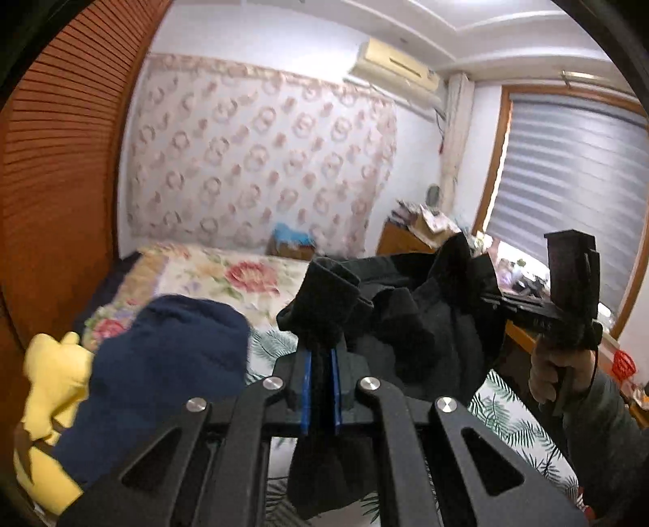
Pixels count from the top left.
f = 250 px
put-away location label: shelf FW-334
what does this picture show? it shows a black gripper in front of a dark piece of clothing over a bed, with a person's hand holding a black device on the right.
As seen in the photo, which lies farther from the camera: the air conditioner at x=396, y=67 or the dark navy garment at x=170, y=373? Tell me briefly. the air conditioner
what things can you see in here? there's a bed with patterned bedding, dark clothes, something plush and yellow, an air conditioner, a patterned curtain, a window with a striped blind, and black gripper jaws.
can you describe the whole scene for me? it's a wide-angle view of a bedroom with clothes and a yellow plush item on a bed covered in floral and leafy bedding. black gripper jaws reach in from the bottom toward a dark garment, and a hand on the right holds a black device. behind the bed there's a patterned curtain, a wall-mounted air conditioner and a window with a striped blind.
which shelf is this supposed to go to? shelf FW-334
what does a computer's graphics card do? it handles the work of drawing images and video for the screen.
